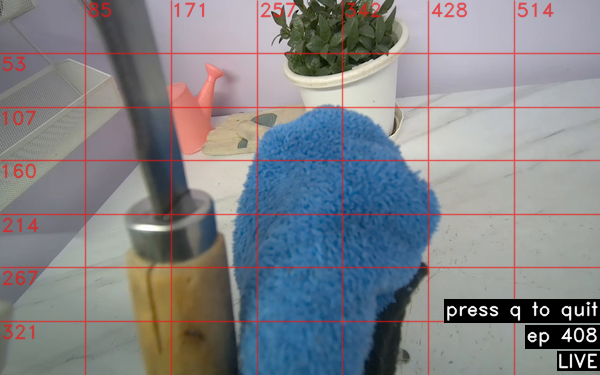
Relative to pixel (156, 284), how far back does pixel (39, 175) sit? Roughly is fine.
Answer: 13 in
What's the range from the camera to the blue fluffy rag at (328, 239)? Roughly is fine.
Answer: 2 in
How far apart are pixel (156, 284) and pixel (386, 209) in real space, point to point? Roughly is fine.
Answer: 2 in
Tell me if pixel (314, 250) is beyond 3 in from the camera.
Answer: No
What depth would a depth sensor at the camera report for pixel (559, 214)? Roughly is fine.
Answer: 10 in
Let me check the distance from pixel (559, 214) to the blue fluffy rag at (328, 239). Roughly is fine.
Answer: 13 in
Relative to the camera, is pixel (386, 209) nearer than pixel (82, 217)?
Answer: Yes
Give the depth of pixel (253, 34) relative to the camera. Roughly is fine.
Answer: 19 in
